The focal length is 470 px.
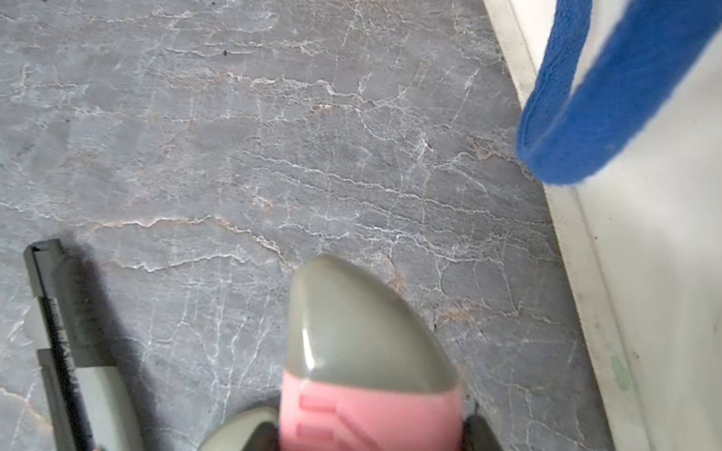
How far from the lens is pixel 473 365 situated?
0.668ft

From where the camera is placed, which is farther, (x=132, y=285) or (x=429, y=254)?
(x=132, y=285)

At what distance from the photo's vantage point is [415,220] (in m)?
0.223

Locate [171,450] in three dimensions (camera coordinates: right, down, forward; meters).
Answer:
(-0.084, 0.092, 0.218)

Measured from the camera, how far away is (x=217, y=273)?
0.768 feet

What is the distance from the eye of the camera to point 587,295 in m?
0.200

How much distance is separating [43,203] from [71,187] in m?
0.018

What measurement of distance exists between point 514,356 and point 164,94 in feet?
0.735

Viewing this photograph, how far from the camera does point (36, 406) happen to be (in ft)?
0.769

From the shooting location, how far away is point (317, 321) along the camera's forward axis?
0.087 meters

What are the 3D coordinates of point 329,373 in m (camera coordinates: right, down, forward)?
(-0.005, 0.023, 0.083)

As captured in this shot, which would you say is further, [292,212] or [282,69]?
[282,69]

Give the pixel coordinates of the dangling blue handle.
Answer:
(627,30)

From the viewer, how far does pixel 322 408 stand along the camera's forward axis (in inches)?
3.25

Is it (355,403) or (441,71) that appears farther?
(441,71)

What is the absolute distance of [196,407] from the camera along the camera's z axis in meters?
0.221

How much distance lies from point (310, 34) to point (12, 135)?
0.187 metres

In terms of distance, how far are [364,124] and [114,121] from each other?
0.146m
